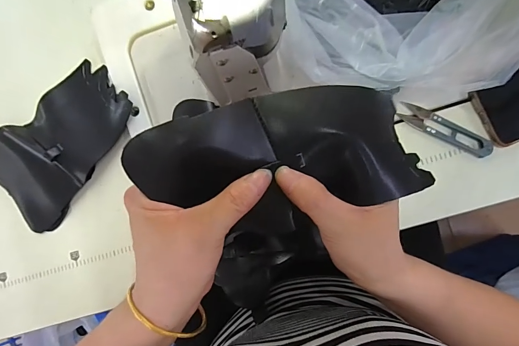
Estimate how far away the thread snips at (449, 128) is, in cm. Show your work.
Endpoints: (396, 106), (491, 153)
Actual size: about 11.3 cm
Size in pixels = sqrt((491 - 396)^2 + (153 - 106)^2) = 106 px
Focal length: about 320 px
Distance = focal length * actual size / size in pixels = 320 * 11.3 / 106 = 34.1 cm
